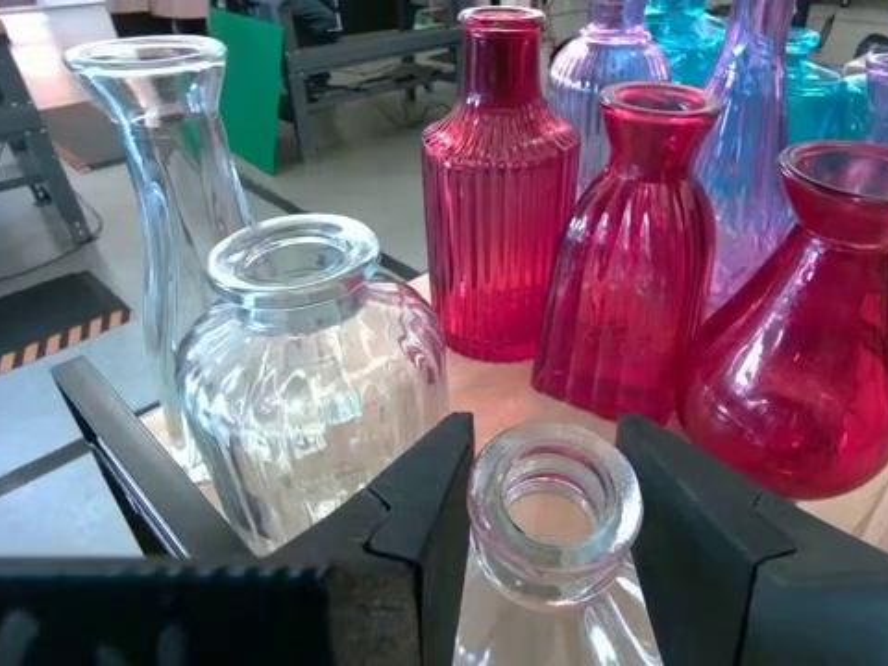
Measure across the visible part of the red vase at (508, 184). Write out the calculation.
Real size ≈ 5.5 cm
Edges: (424, 184), (574, 184)
Size in pixels = 574 - 424 = 150 px
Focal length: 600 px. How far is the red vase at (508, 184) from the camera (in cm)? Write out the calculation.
Distance from the camera = focal length × real size / size in pixels = 600 × 5.5 / 150 = 22.0 cm
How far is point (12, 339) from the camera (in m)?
1.944
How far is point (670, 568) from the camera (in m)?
0.083
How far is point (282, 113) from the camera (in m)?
3.329
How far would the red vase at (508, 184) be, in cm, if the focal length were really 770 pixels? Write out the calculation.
Distance from the camera = focal length × real size / size in pixels = 770 × 5.5 / 150 = 28.2 cm
